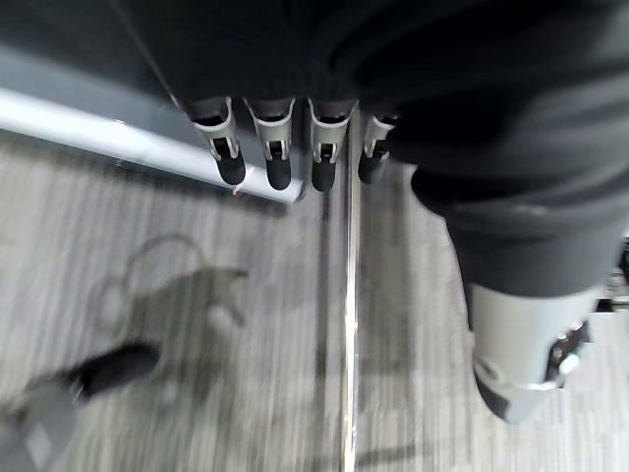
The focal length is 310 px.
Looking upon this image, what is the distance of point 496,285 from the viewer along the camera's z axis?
11.8 centimetres

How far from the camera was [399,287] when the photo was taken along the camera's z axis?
0.84m

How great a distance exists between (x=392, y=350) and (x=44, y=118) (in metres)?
0.79

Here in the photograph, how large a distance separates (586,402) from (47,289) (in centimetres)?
173.7

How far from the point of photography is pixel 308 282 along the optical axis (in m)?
0.71

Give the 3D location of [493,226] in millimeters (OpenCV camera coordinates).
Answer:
(50, -8, 89)

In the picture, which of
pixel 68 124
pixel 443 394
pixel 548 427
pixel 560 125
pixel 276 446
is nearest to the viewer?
pixel 560 125

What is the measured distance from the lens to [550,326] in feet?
0.41

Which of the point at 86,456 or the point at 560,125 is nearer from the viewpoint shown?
the point at 560,125

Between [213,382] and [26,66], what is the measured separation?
54.5 centimetres

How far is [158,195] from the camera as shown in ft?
1.92

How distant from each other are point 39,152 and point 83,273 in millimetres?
211

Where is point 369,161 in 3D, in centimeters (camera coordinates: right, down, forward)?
(2.3, -4.4, 14.7)

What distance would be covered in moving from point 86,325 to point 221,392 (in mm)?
254

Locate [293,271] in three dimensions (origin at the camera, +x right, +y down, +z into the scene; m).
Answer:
(-0.060, 0.039, 0.693)

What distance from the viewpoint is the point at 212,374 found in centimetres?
58.2

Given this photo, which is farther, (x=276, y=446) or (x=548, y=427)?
(x=548, y=427)

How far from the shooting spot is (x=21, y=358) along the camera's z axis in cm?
45.9

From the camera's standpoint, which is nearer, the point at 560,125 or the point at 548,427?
the point at 560,125

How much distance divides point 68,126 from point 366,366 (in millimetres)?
707

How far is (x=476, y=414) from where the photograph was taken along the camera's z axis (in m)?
0.91

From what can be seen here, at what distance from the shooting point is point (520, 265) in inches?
4.17

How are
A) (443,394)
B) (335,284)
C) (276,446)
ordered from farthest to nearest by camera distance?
1. (443,394)
2. (335,284)
3. (276,446)
